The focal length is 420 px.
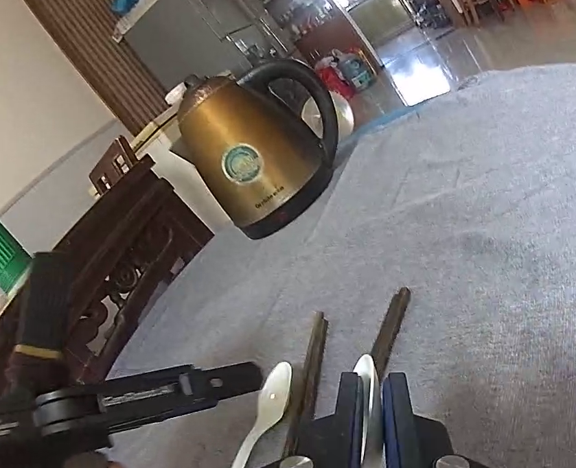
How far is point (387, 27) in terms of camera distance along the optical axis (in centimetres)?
415.0

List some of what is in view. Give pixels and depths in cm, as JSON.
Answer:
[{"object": "dark carved wooden chair", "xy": [132, 257], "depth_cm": 82.1}]

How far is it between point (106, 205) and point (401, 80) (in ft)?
9.899

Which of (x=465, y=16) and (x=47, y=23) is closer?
(x=47, y=23)

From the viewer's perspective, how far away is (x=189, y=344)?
469 mm

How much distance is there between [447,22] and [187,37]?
2763 millimetres

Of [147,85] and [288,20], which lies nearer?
[147,85]

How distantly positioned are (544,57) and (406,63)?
1.776m

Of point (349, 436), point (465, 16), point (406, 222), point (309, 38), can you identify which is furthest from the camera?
point (309, 38)

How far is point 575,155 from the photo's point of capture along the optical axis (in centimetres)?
26.2

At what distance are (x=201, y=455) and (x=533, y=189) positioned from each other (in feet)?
1.073

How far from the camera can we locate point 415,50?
12.352 ft

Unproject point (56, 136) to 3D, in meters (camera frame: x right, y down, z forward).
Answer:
(-1.262, -0.539, 1.988)

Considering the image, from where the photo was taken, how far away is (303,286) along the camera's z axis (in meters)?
0.387

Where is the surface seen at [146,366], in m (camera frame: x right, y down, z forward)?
(-0.193, 0.168, 0.521)

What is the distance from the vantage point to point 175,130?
174.2 cm

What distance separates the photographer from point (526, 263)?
224 millimetres

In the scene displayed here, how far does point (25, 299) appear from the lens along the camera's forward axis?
18.5cm
